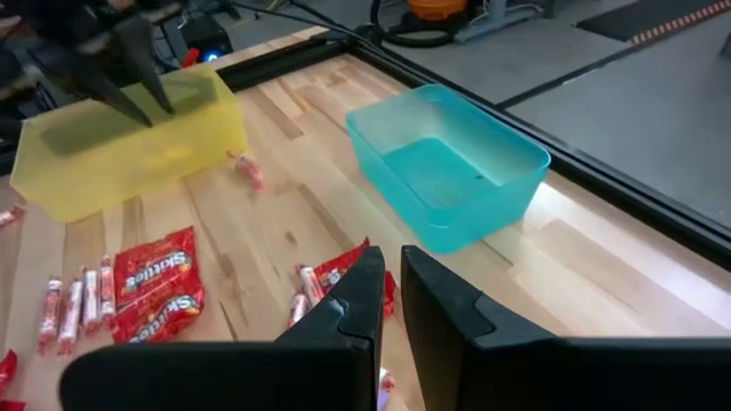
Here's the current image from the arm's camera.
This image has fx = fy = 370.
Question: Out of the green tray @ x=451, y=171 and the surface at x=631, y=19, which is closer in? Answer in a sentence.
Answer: Of the green tray @ x=451, y=171 and the surface at x=631, y=19, the one in front from the camera's view is the green tray @ x=451, y=171.

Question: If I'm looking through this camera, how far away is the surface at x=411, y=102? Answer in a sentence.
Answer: From the lens, the surface at x=411, y=102 is about 436 mm away.

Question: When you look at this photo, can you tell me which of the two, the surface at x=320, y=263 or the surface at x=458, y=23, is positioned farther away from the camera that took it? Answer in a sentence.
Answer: When the surface at x=320, y=263 and the surface at x=458, y=23 are compared by camera distance, the farther is the surface at x=458, y=23.

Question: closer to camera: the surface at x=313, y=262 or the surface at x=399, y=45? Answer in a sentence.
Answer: In the depth comparison of the surface at x=313, y=262 and the surface at x=399, y=45, the closer one is the surface at x=313, y=262.

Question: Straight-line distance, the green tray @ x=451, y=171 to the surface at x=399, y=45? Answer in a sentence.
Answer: The distance separating the green tray @ x=451, y=171 and the surface at x=399, y=45 is roughly 2832 mm.

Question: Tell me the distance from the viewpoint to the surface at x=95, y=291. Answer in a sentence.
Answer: The camera sees the surface at x=95, y=291 at a depth of 341 mm.

